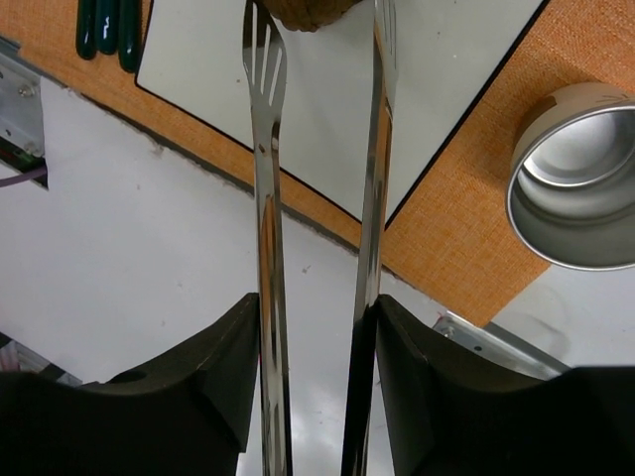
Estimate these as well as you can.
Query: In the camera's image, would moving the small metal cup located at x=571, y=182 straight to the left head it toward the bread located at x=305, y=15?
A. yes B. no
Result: A
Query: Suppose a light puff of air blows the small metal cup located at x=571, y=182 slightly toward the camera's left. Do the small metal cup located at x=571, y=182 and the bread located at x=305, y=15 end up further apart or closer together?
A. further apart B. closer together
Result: B
